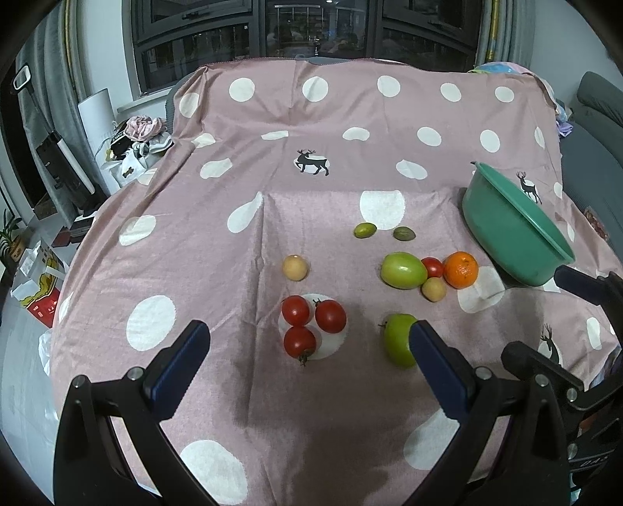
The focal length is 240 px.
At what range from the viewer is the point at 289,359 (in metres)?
0.196

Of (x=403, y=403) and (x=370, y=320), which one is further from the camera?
(x=370, y=320)

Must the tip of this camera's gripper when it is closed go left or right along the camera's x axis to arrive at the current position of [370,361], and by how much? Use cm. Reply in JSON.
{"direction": "right", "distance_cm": 5.4}

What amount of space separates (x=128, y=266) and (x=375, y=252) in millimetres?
336

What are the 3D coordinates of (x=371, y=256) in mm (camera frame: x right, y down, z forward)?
(72, 2, 285)

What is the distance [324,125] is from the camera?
21.83 inches

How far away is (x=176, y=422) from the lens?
0.471 ft

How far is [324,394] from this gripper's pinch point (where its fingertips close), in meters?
0.094

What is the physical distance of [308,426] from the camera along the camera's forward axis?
151 millimetres

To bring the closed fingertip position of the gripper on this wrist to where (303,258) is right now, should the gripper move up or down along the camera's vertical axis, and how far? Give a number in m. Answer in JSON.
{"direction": "up", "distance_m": 0.030}

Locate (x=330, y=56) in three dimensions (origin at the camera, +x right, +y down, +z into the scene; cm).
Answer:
(9.5, -104.4, 93.4)

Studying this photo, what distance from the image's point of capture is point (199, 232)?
12.06 inches

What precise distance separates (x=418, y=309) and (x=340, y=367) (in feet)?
0.351

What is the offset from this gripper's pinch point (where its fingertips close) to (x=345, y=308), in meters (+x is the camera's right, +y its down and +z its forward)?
(0.034, 0.020, 0.107)

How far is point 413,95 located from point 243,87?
46.1 centimetres

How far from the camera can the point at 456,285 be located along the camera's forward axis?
23.7cm

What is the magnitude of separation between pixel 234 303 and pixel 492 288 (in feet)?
0.920

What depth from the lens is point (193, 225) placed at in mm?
315

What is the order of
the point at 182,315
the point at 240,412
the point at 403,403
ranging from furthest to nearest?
1. the point at 182,315
2. the point at 403,403
3. the point at 240,412

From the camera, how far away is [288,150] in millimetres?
469

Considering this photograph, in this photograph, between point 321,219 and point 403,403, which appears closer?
point 403,403

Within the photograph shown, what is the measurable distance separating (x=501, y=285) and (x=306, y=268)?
0.229 meters

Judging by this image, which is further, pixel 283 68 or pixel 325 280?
pixel 283 68

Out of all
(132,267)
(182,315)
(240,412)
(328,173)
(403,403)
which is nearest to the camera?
(240,412)

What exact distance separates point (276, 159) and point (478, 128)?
579 mm

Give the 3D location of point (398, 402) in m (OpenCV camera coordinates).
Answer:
(0.074, 0.126, 0.165)

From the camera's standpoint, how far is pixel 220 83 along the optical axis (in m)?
0.478
